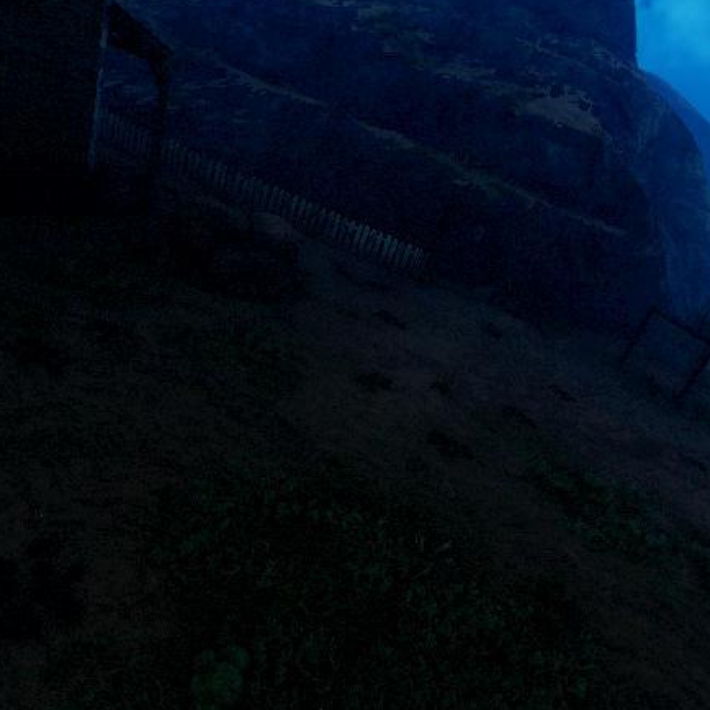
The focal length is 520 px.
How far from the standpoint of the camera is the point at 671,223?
36.1m

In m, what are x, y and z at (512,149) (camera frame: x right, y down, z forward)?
(6.72, -8.56, 22.28)

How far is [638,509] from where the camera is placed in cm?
836

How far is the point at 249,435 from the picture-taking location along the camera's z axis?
692cm

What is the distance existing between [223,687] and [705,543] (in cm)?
819

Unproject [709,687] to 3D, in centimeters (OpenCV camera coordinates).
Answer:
(394, 372, 516)

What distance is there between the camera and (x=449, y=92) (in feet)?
80.7

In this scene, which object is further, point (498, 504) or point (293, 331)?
point (293, 331)

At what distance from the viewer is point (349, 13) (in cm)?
2992

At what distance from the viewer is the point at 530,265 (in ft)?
62.3

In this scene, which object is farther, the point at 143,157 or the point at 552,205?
the point at 552,205

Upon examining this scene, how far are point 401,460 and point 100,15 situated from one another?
10269mm

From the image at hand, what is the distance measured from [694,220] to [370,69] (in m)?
26.9

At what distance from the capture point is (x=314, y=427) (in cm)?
759

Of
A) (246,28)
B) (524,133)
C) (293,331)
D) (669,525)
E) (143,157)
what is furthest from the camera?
(246,28)

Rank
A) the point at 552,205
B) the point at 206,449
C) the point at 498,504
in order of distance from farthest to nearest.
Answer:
the point at 552,205
the point at 498,504
the point at 206,449

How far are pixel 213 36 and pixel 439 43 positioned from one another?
467 inches

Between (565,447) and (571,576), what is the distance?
12.9 ft

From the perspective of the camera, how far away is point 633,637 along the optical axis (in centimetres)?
555

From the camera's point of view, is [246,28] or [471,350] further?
[246,28]

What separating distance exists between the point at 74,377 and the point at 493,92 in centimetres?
2326

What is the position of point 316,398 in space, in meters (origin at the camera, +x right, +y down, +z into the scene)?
(-0.58, 0.71, 8.28)

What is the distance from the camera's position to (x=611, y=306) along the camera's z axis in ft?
69.1
